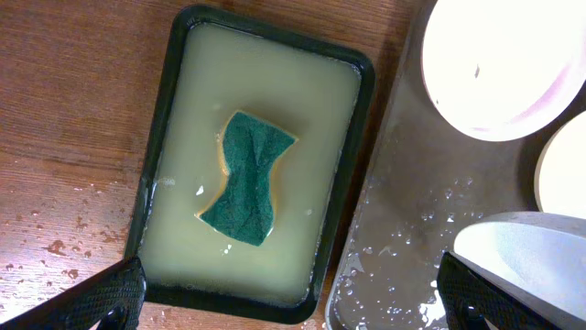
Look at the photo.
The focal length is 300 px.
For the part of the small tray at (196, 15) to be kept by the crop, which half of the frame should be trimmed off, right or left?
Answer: Right
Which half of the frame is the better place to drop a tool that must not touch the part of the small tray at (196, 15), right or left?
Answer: Right
